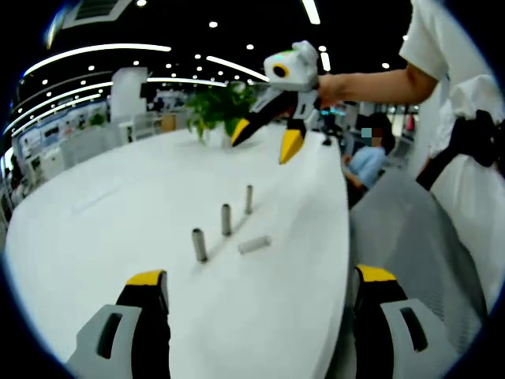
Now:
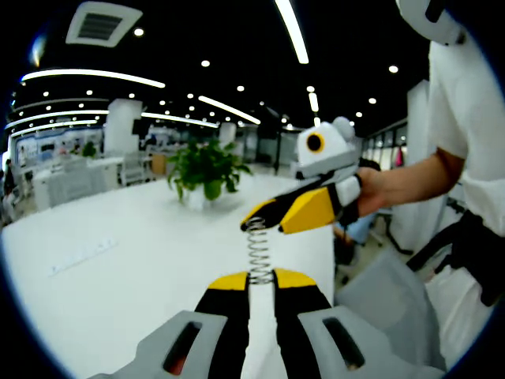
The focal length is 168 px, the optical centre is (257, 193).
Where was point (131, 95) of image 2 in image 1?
[135, 63]
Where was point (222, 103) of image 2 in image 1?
[230, 61]
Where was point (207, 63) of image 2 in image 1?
[215, 24]
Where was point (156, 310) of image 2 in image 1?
[184, 218]
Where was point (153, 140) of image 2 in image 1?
[160, 104]
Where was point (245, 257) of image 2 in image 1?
[267, 178]
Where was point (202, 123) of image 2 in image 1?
[210, 83]
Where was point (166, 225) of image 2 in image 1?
[188, 158]
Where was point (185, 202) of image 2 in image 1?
[204, 141]
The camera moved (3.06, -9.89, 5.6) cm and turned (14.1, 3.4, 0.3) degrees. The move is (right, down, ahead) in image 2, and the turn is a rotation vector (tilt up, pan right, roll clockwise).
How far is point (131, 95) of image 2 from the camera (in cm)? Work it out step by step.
Match in image 1: (135, 63)
Lens distortion: too large to triangulate
Depth by eye: about 339.4 cm
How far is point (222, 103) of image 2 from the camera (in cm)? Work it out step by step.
Match in image 1: (230, 61)
Lens distortion: too large to triangulate
Depth by eye: about 483.5 cm
